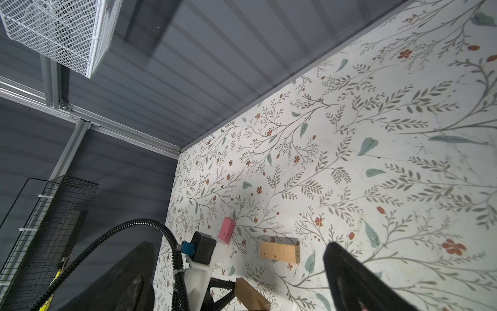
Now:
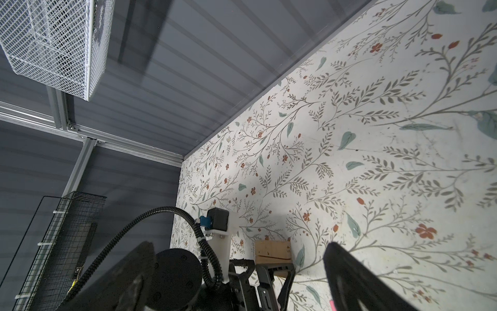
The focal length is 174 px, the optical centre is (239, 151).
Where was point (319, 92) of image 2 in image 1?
[339, 94]
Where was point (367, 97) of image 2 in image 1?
[392, 104]
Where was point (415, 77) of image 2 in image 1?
[448, 88]
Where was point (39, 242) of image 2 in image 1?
[20, 228]
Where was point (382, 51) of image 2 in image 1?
[411, 58]
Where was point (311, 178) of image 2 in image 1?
[325, 182]
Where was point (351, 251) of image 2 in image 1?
[368, 260]
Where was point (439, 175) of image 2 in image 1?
[471, 191]
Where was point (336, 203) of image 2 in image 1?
[353, 210]
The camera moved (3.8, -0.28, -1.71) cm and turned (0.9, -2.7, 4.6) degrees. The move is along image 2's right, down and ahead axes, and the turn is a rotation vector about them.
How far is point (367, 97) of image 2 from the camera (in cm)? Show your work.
Same point in image 1: (392, 104)
Lens distortion: small
Corrected for the turn = (392, 104) rotated by (-0.9, 2.7, -4.6) degrees = (402, 92)
Shift in x = 402 - 367 = 35 px
Pixels from centre = 402 - 239 = 163 px
Depth = (focal length * move right - pixels from centre * move ahead) / shift = (174 * 3.8 - 163 * (-1.71)) / 35 = (661.2 - (-278.73)) / 35 = 939.93 / 35 = 26.9 cm
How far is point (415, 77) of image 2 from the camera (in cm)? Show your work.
Same point in image 1: (448, 88)
Lens distortion: small
Corrected for the turn = (448, 88) rotated by (-0.9, 2.7, -4.6) degrees = (462, 70)
Shift in x = 462 - 415 = 47 px
Pixels from centre = 462 - 239 = 223 px
Depth = (focal length * move right - pixels from centre * move ahead) / shift = (174 * 3.8 - 223 * (-1.71)) / 47 = (661.2 - (-381.33)) / 47 = 1042.53 / 47 = 22.2 cm
